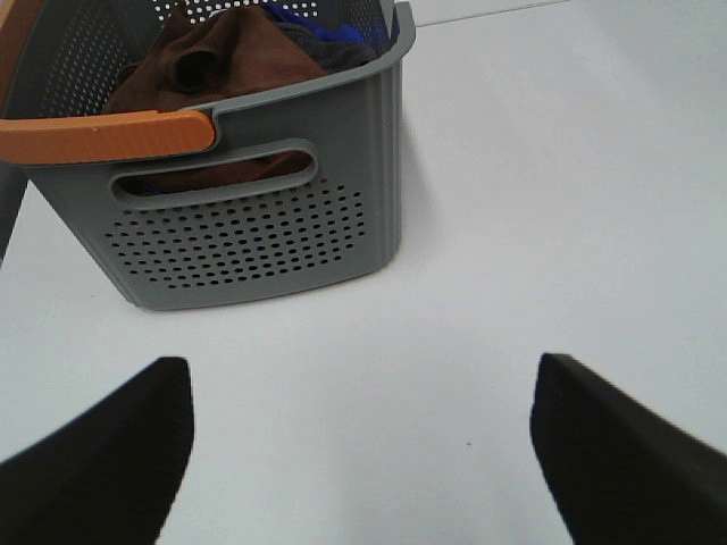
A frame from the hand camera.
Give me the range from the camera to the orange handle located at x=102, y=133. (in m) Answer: 0.294 m
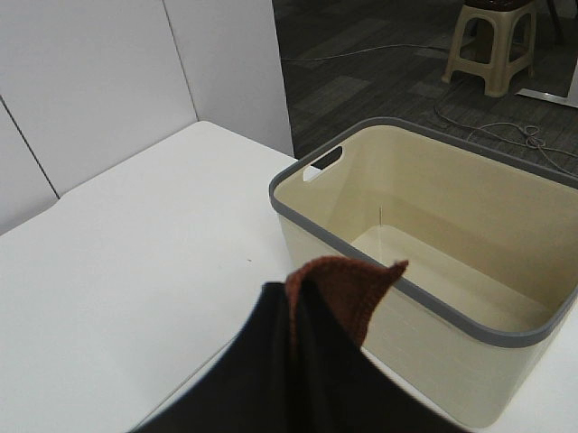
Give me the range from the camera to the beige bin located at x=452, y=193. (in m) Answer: 0.680 m
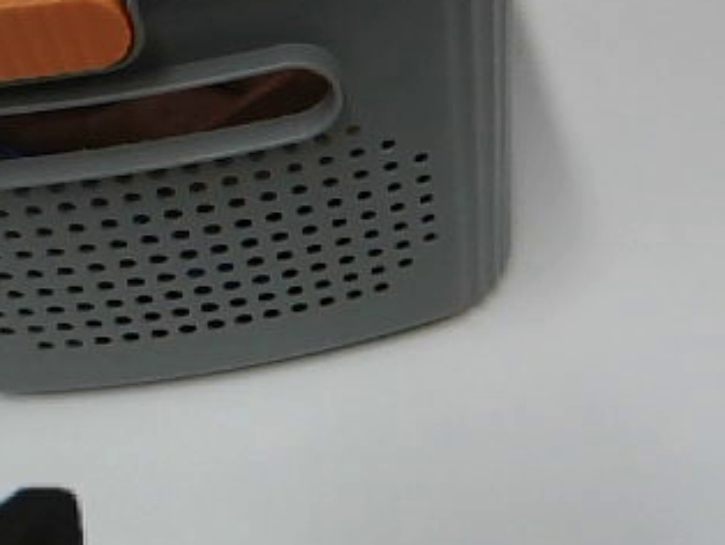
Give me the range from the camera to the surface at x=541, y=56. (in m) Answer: 0.552 m
